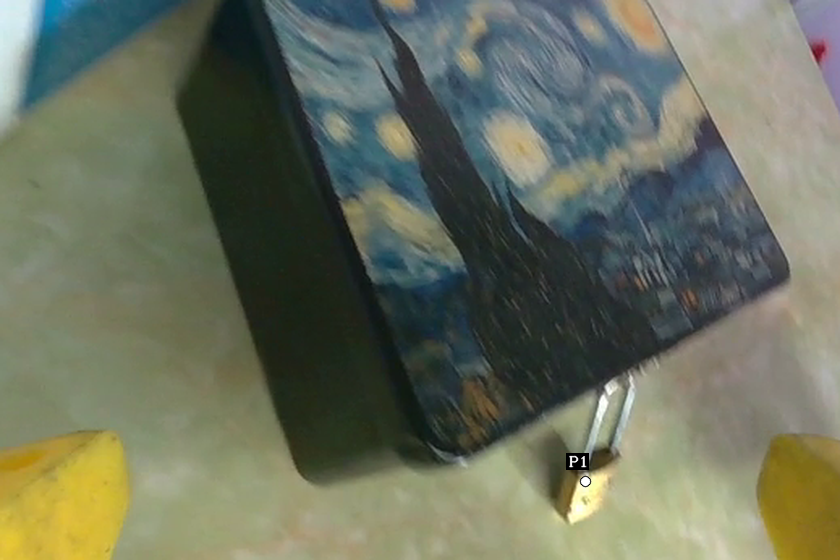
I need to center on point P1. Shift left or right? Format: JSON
{"estimate": "right"}
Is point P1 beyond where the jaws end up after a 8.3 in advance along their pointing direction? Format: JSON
{"estimate": false}
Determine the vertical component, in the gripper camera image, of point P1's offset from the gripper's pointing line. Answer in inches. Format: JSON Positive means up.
{"up_in": -6.1}
